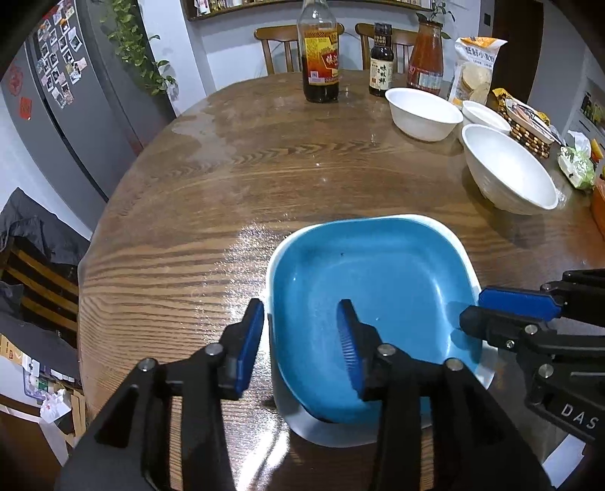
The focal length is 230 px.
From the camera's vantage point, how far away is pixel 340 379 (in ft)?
0.390

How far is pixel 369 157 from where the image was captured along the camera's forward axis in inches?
9.90

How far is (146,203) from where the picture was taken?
247 millimetres

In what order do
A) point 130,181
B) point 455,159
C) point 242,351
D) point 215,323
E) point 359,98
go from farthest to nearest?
point 359,98 → point 130,181 → point 455,159 → point 215,323 → point 242,351

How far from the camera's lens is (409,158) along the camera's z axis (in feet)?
0.815

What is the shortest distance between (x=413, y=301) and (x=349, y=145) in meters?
0.208

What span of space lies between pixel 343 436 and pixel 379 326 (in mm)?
73

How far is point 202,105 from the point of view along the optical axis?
42.3 centimetres

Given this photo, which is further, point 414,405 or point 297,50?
point 297,50

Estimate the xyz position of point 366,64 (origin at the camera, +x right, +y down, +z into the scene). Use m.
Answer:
(0.326, -0.939, 0.887)

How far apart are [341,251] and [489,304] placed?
11.0 cm

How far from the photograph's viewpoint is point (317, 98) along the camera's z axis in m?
0.342

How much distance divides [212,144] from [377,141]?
23.5 centimetres

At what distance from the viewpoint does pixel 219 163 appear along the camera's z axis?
0.271 meters

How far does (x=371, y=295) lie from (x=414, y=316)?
33 mm

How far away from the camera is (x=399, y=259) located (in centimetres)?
15.5

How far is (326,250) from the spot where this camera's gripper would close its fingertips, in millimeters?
47

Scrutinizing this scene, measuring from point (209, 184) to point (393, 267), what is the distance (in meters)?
0.217

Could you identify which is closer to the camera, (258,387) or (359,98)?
(258,387)

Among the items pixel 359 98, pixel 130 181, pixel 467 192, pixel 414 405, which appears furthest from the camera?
pixel 359 98

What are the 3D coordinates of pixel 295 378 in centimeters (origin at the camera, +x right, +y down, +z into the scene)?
(-0.4, 7.2, 11.3)

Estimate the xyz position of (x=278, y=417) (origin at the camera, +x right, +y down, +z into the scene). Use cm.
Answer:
(-1.6, 11.1, 12.1)

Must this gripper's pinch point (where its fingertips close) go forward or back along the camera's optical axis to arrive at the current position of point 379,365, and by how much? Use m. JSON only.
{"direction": "back", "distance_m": 0.058}

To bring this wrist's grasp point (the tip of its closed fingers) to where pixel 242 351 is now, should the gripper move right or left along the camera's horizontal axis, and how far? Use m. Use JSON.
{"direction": "left", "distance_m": 0.023}

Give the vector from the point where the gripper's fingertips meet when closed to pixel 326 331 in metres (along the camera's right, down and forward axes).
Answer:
(0.015, 0.018, 0.006)

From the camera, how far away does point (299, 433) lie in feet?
0.323
